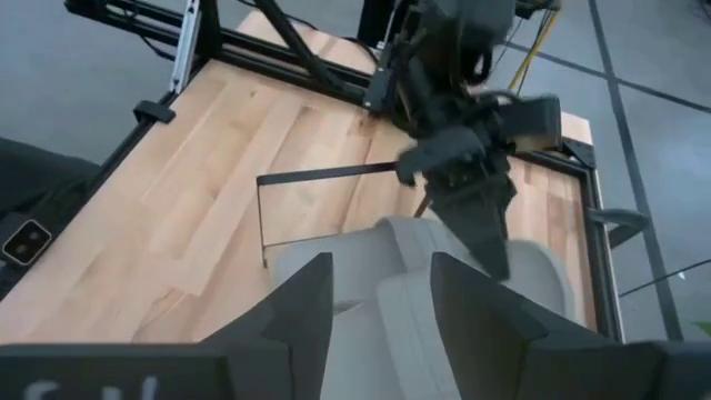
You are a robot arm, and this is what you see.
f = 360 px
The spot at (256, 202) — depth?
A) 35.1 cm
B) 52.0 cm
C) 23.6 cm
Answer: B
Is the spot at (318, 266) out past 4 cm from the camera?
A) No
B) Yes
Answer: B
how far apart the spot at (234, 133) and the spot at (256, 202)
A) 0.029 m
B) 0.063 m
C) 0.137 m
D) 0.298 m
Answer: C
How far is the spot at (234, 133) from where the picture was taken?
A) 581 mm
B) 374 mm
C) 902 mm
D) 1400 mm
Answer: A
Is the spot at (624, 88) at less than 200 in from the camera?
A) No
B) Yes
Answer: B
